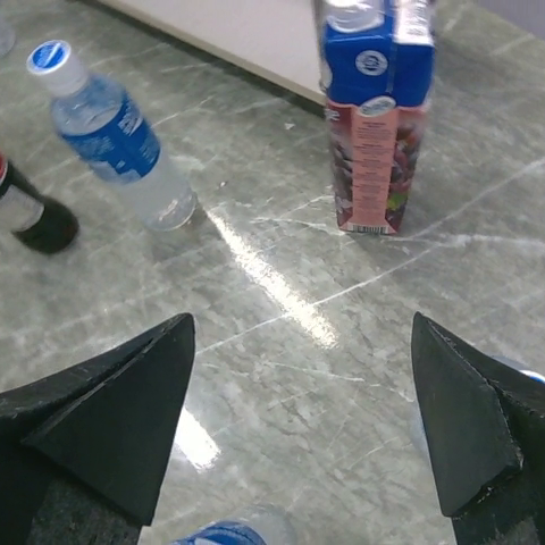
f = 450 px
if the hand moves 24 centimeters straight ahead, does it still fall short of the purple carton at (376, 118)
no

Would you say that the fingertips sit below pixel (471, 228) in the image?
yes

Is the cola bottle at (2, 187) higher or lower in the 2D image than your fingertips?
higher

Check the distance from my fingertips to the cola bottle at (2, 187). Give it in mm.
about 374 millimeters

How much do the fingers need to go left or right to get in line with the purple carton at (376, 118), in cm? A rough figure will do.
right 4 centimeters

